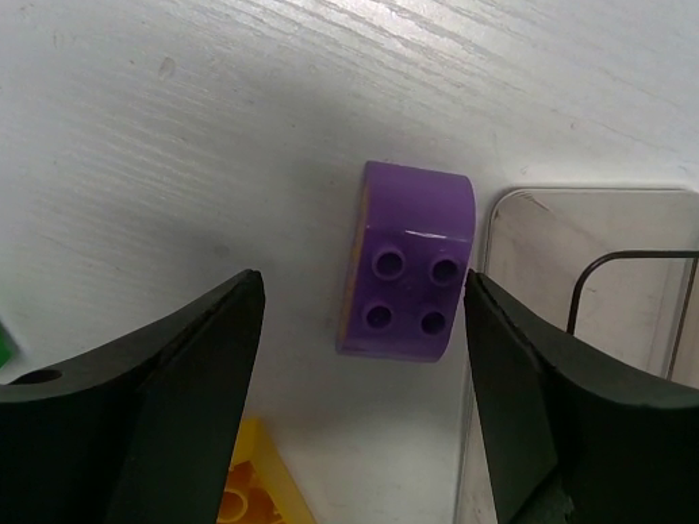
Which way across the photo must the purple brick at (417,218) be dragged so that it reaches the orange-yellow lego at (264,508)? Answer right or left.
Left
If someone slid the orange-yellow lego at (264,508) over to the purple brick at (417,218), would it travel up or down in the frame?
Up
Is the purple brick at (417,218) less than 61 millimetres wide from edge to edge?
Yes
